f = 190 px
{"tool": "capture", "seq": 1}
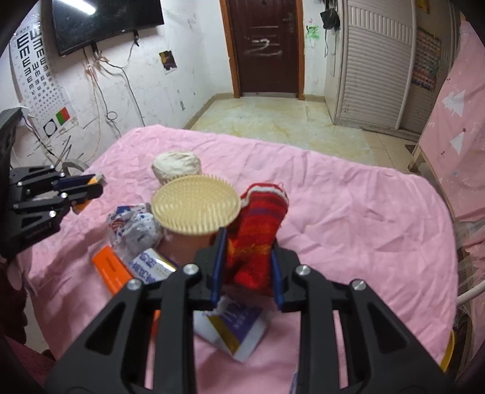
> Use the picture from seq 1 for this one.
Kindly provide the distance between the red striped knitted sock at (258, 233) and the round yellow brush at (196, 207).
About 5.8 cm
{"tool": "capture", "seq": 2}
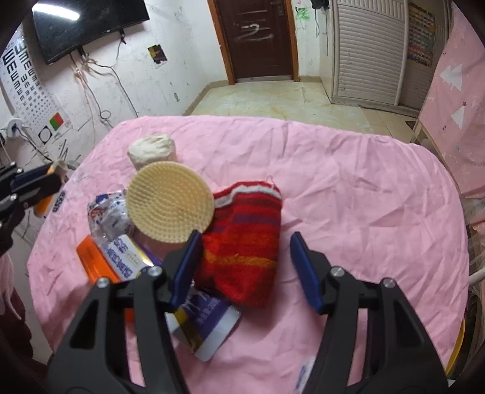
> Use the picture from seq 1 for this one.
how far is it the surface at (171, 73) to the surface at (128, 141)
About 149.1 cm
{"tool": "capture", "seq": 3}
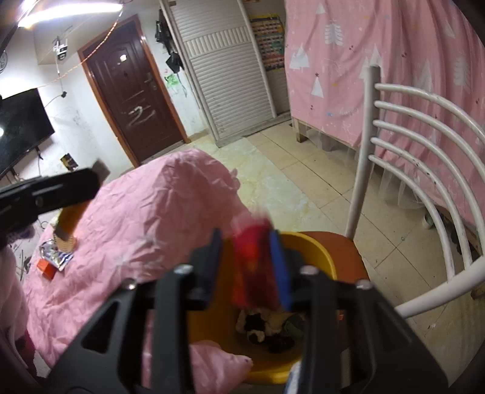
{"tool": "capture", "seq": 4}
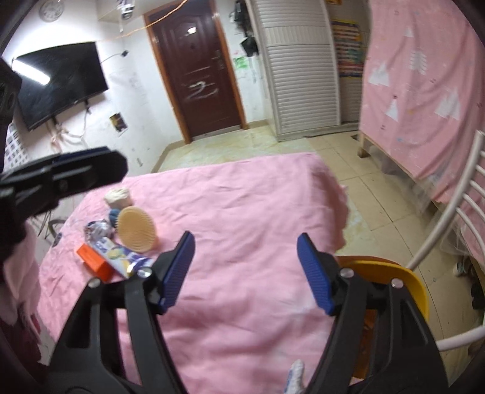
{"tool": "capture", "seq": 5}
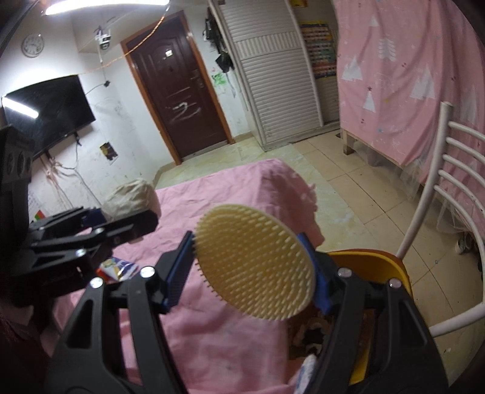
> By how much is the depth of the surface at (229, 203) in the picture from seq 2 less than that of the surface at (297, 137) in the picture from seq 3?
153.3 cm
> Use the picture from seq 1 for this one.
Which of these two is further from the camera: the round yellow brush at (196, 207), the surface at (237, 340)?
The round yellow brush at (196, 207)
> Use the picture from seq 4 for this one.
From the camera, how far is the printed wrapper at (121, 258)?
About 18.7 cm
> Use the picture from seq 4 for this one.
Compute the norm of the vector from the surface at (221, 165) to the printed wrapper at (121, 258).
About 21.8 cm
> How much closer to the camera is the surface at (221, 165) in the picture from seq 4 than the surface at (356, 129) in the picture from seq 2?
96.3 cm
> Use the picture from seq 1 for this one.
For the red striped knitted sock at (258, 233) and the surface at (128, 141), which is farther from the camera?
The surface at (128, 141)
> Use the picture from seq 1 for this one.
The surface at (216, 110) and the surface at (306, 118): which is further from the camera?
The surface at (216, 110)
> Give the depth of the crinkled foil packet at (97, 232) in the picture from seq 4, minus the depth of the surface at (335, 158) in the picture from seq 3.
-113.6 cm
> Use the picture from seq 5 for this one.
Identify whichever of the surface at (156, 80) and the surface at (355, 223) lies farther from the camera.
The surface at (156, 80)
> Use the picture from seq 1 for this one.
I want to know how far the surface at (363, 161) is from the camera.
About 126.1 cm
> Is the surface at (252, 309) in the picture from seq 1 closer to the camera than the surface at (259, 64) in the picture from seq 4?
Yep
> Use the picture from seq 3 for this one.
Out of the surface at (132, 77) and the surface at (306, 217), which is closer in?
The surface at (306, 217)
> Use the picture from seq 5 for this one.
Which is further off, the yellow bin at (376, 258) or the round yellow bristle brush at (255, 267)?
The yellow bin
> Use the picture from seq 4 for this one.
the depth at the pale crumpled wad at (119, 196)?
About 28.2 cm
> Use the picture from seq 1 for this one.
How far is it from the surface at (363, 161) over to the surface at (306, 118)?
About 76.9 cm
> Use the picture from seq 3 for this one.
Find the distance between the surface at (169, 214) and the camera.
About 22.1 cm
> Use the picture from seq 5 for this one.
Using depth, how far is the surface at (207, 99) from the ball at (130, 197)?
About 240.8 cm
